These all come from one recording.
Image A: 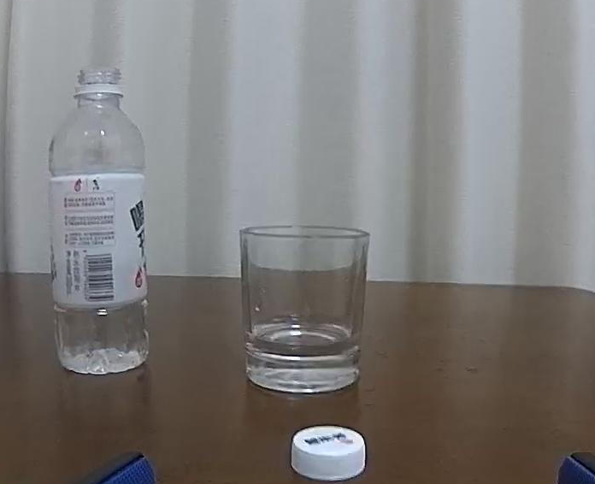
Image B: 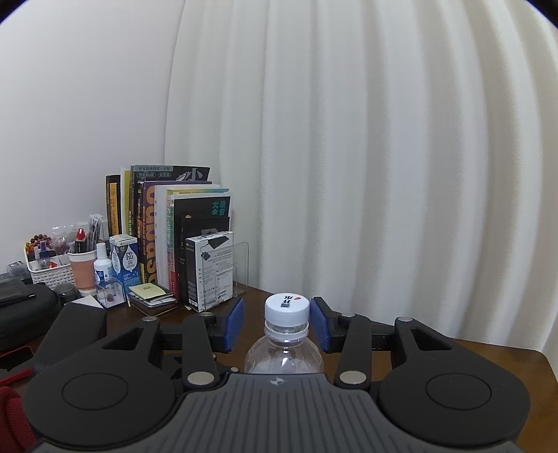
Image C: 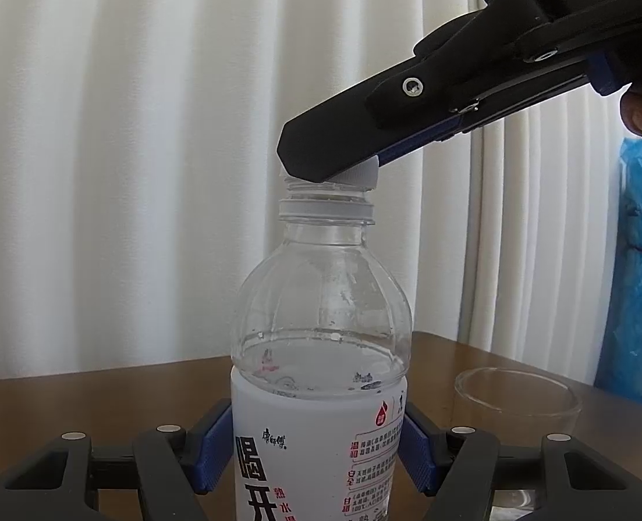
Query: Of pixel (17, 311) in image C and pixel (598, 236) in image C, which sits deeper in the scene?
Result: pixel (598, 236) in image C
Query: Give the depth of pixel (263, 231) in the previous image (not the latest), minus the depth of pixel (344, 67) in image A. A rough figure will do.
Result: -13 cm
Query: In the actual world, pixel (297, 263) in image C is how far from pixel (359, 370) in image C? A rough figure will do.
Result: 4 cm
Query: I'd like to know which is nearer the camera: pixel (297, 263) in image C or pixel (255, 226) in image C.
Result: pixel (297, 263) in image C
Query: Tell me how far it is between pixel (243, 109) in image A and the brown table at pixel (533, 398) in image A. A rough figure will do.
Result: 53 cm
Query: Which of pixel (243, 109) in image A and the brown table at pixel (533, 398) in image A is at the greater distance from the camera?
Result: pixel (243, 109) in image A
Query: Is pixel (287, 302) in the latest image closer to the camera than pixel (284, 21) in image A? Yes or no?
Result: yes
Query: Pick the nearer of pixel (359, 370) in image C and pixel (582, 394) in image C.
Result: pixel (359, 370) in image C
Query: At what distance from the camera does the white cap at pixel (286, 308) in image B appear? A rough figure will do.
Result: 16 cm
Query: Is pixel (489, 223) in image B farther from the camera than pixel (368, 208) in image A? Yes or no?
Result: no
